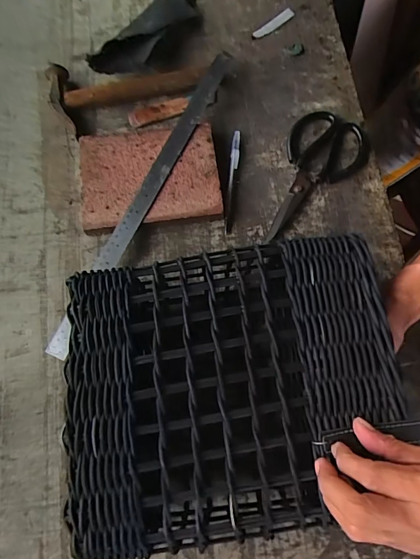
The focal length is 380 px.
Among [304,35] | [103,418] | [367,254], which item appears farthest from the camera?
[304,35]

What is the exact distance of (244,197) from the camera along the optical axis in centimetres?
51.9

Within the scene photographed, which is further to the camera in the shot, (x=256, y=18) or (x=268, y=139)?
(x=256, y=18)

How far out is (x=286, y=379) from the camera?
12.90 inches

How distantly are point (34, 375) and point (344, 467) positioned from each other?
13.86 inches

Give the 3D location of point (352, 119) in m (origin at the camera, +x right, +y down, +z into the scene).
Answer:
(0.210, -0.235, 0.558)

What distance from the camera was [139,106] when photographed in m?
0.561

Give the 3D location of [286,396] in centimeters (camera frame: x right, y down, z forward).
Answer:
(6.6, 10.0, 32.4)

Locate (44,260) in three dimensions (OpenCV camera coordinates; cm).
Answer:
(-21.4, -2.5, 49.1)

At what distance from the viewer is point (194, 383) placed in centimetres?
32.3

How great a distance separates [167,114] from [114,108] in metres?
0.080

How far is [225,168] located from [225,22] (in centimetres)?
25.8

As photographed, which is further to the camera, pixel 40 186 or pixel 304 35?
pixel 304 35

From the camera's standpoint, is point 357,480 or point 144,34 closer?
point 357,480

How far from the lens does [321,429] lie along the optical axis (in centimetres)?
31.8

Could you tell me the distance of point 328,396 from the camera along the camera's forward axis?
32.7cm

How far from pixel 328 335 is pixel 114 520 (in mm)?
233

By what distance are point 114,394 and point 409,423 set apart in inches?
9.65

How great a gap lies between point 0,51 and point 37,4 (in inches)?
4.37

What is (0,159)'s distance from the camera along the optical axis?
53.4 centimetres

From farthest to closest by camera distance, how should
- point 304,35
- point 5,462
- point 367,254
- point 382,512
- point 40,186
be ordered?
point 304,35
point 40,186
point 5,462
point 367,254
point 382,512

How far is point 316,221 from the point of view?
19.91 inches

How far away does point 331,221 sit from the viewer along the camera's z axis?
1.659 ft
